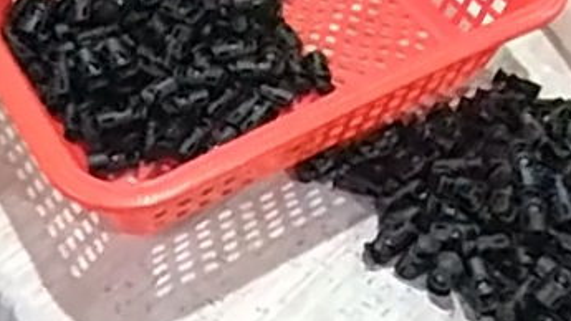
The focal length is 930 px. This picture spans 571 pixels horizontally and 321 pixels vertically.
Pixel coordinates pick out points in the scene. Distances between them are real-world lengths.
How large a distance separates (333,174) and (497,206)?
0.282ft

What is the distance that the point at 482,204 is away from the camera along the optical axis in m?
0.479

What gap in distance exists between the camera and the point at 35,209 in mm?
479

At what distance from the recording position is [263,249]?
1.574 feet

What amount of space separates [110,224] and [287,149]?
0.324 feet

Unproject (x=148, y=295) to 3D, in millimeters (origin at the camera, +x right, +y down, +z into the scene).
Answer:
(-67, 66, 460)

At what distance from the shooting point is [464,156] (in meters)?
0.494

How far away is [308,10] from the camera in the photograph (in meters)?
0.571

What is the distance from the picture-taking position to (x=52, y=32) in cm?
51.2

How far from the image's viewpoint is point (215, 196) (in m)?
0.474

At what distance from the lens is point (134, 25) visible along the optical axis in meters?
0.522

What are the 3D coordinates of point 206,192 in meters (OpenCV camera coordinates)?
(-0.040, 0.016, 0.467)

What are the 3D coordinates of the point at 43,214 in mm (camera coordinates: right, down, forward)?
(-125, 28, 478)

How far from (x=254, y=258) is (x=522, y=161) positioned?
14.5 centimetres

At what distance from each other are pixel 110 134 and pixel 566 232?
0.234 m

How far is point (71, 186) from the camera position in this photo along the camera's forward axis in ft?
1.337
